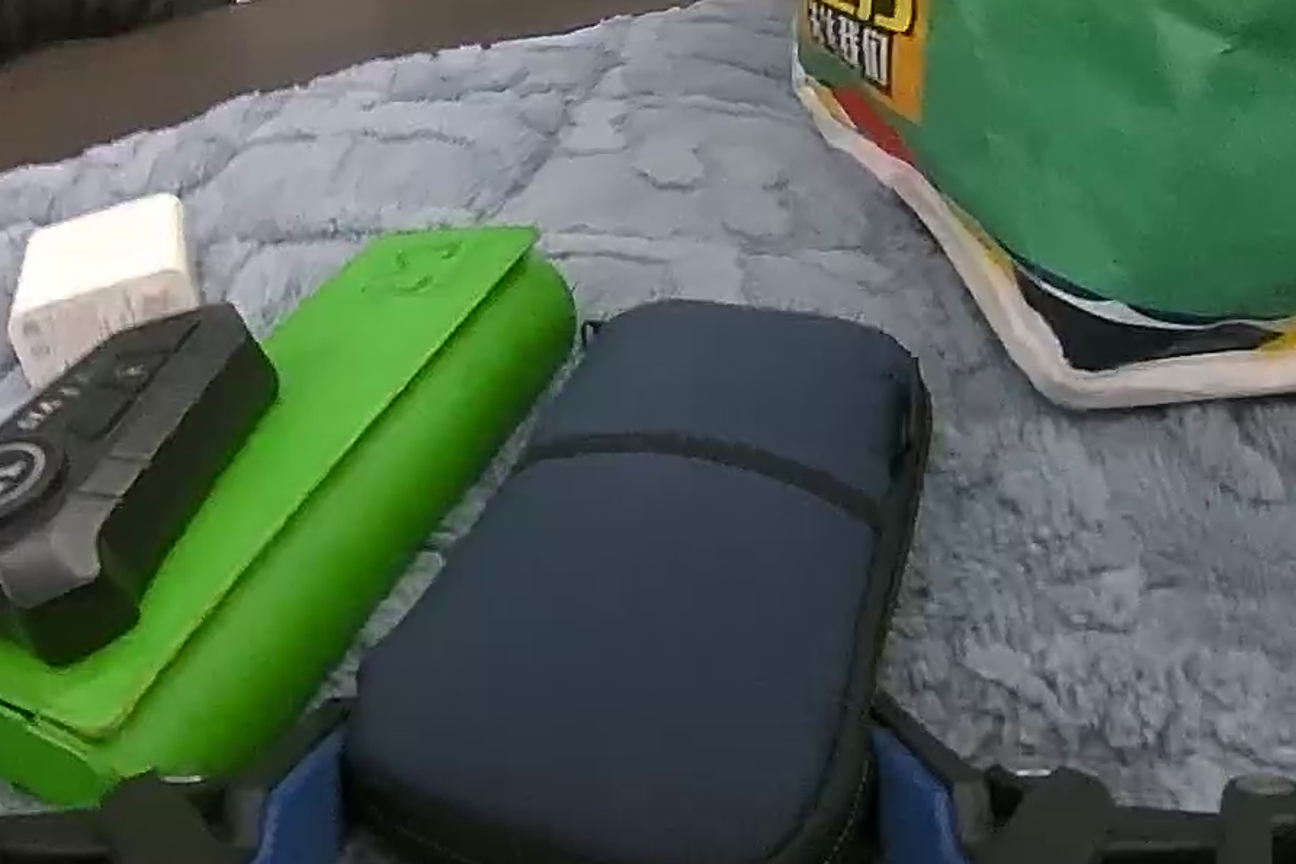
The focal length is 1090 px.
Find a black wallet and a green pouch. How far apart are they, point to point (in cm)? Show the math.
Black wallet: at (618, 709), depth ≈ 13.2 cm
Green pouch: at (1142, 7), depth ≈ 16.2 cm
Offset in the image plane ≈ 14.2 cm
Depth offset = 16.2 - 13.2 = 3.0 cm
Distance = sqrt(offset in the image plane^2 + depth offset^2) = sqrt(14.2^2 + 3.0^2) = 14.5 cm
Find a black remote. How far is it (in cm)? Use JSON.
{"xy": [53, 526], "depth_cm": 13.8}
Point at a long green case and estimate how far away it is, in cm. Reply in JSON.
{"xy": [432, 343], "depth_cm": 20.1}
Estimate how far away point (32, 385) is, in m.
0.26
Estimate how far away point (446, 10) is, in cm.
62.4
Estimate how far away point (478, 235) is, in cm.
23.4
